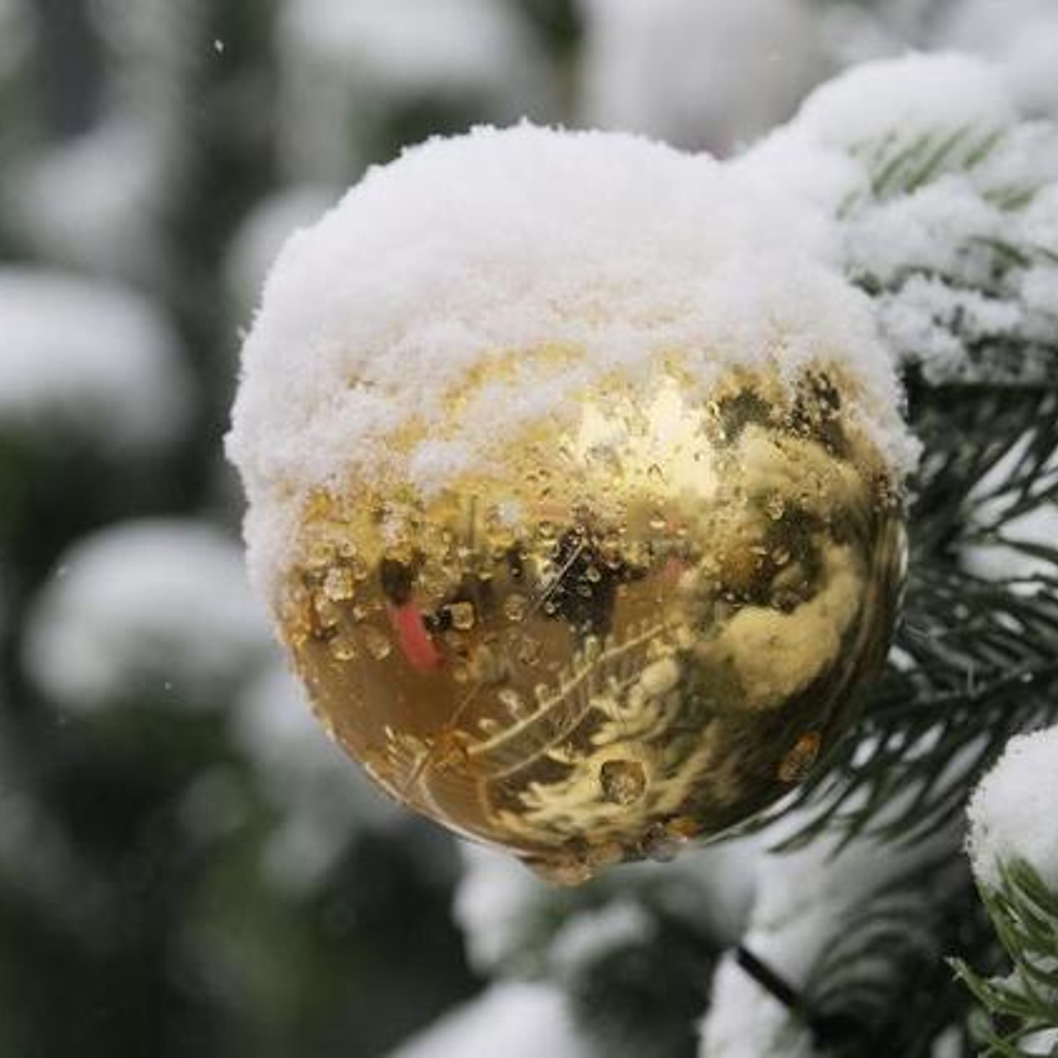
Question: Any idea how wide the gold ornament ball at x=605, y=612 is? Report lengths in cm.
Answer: 6.3cm.

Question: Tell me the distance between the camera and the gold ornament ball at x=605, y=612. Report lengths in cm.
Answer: 30.3cm.

